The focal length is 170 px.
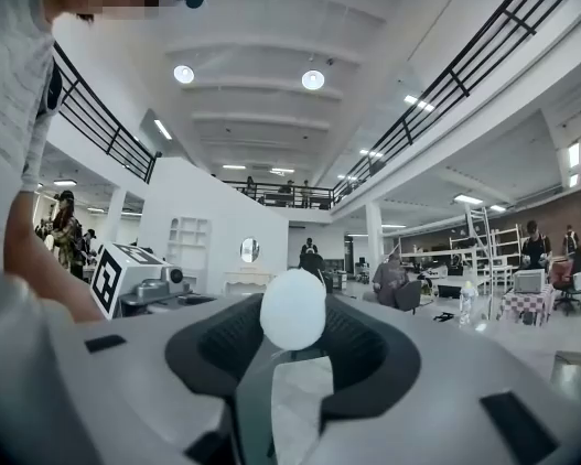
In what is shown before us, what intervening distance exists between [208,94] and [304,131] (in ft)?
12.253

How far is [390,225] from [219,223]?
5.459 meters

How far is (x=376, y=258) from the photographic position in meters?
3.115

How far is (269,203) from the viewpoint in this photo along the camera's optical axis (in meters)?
5.946

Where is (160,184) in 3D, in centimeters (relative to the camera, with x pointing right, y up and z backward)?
(-338.2, 115.7, -356.5)

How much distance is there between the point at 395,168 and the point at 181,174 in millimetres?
4756

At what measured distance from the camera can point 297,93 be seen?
4.169 metres

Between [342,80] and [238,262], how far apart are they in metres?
5.800

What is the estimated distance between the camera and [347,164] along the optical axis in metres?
7.092

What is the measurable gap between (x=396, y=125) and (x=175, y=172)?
518.9 centimetres

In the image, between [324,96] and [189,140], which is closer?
[324,96]

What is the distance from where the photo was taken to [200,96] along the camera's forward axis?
4073mm

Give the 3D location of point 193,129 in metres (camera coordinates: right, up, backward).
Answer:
(-3.857, 3.930, -5.241)

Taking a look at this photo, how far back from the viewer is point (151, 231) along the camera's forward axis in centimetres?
337.5

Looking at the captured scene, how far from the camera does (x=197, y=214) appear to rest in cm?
359.3

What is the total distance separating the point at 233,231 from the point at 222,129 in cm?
462.4

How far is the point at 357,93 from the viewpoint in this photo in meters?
3.452

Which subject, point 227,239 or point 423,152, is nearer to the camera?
point 423,152

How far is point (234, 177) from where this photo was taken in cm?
883.2

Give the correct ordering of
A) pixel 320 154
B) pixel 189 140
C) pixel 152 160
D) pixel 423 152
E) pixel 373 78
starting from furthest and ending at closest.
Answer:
pixel 320 154 > pixel 189 140 > pixel 152 160 > pixel 373 78 > pixel 423 152

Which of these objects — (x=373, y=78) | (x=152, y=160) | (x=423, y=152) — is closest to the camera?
(x=423, y=152)

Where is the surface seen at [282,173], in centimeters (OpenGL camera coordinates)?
(-42.6, 313.5, -845.8)

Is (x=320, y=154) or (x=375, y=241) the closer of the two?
(x=375, y=241)
